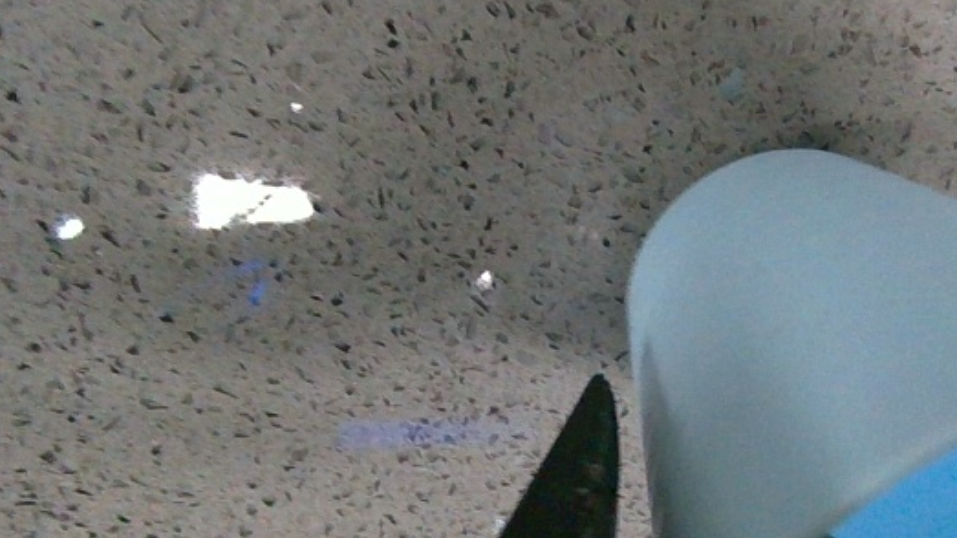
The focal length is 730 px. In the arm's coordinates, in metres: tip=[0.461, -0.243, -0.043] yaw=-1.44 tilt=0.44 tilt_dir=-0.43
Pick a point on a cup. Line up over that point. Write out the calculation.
Cup: pixel (838, 387)
Spot straight below the gripper: (548, 340)
Gap right in the image: about 0.008 m
Gap up in the image: about 0.015 m, after correcting for the viewing angle (in raw pixels, the point is below the landing spot)
Image right, in the arm's axes = (cos(yaw), sin(yaw)) = (cos(-1.44), sin(-1.44)) = (0.130, -0.991)
Image up, in the arm's axes = (-sin(yaw), cos(yaw)) = (0.991, 0.130)
Move = gap right * image right + gap up * image up = 0.008 * (0.130, -0.991) + 0.015 * (0.991, 0.130) = (0.016, -0.006) m
Target = tip + move = (0.461, -0.243) + (0.016, -0.006) = (0.477, -0.249) m
Distance to move = sqrt(0.016^2 + (-0.006)^2) = 0.017 m
Lined up to begin with (within 0.02 m)? 0.017 < 0.02, so yes
